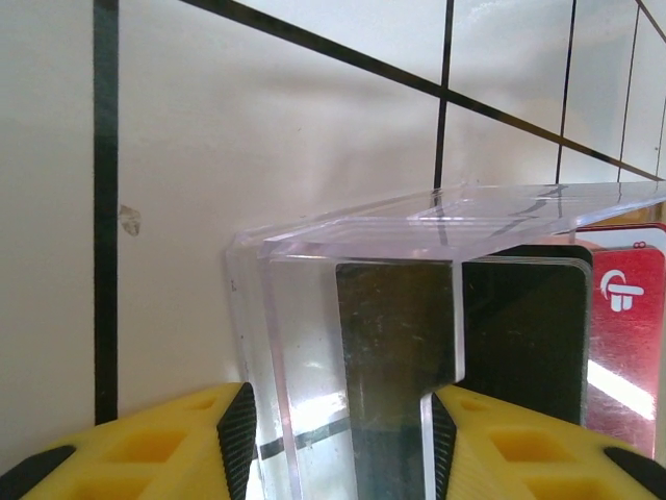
To be horizontally centred in the photo, the red card seen at (624, 333) would need to move left.
If the dark card seen at (520, 333) were picked up and set down at the red card seen at (624, 333), it would have traveled across the image to the right.
Gripper direction (vertical, image) to get away from the dark card seen at (520, 333): down.
